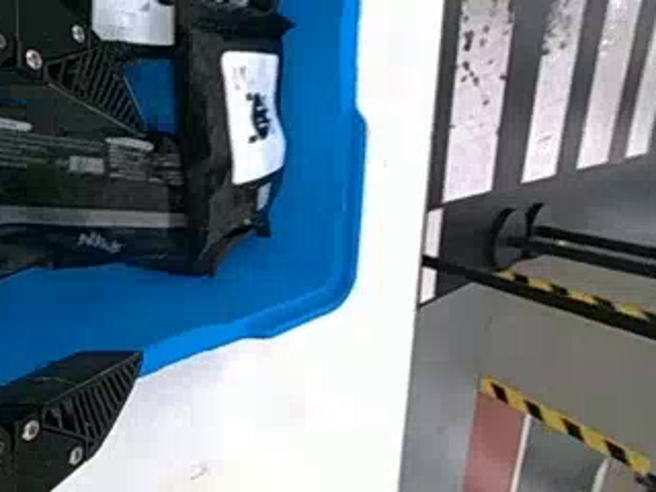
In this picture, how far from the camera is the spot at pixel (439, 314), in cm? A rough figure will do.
About 210 cm from the camera.

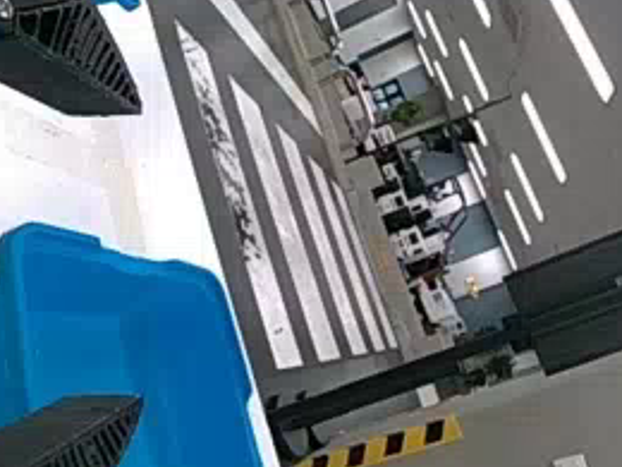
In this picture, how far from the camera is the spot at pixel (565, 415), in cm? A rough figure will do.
About 209 cm from the camera.

